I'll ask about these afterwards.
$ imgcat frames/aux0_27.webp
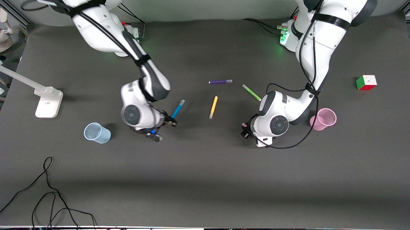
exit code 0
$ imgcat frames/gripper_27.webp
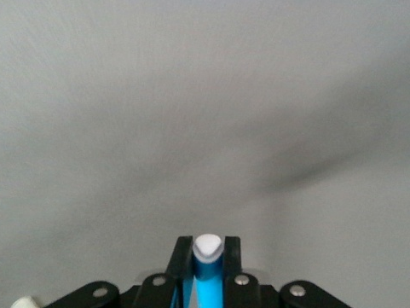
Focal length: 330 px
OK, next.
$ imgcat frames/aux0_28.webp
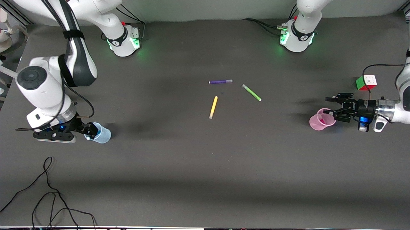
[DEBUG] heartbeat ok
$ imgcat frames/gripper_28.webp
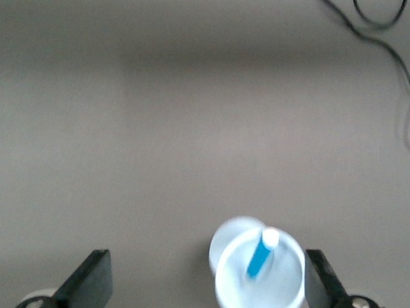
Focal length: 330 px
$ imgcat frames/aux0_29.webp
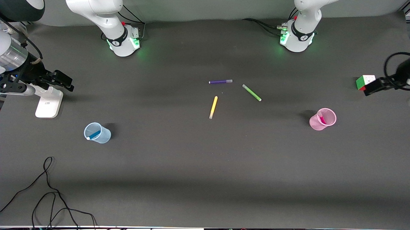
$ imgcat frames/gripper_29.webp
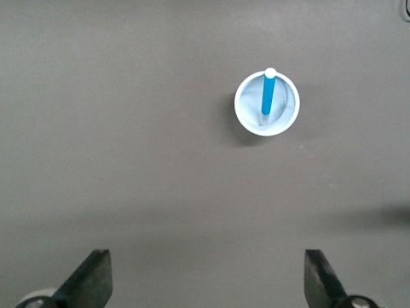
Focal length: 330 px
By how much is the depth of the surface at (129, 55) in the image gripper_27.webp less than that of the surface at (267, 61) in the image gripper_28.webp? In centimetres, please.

24.3 centimeters

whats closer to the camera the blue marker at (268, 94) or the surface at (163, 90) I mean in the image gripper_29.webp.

the blue marker at (268, 94)

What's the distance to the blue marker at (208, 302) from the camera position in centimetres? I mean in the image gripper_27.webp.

15.1 centimeters

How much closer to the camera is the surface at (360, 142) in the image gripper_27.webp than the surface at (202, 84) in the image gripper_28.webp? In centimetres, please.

21.6 centimeters

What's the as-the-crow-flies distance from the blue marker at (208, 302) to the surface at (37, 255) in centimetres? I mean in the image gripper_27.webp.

16.2 centimeters

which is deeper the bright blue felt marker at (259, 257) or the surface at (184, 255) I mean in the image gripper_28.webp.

the surface at (184, 255)

